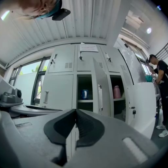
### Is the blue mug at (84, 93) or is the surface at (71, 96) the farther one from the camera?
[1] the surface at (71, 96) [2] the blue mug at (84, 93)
[2] the blue mug at (84, 93)

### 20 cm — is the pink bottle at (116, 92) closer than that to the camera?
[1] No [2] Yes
[1] No

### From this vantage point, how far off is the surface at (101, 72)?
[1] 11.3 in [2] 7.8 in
[1] 11.3 in

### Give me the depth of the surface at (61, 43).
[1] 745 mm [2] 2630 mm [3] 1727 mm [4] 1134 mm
[4] 1134 mm

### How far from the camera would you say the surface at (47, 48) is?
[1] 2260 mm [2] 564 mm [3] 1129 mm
[3] 1129 mm

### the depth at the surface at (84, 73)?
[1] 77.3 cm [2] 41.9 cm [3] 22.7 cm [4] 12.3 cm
[2] 41.9 cm

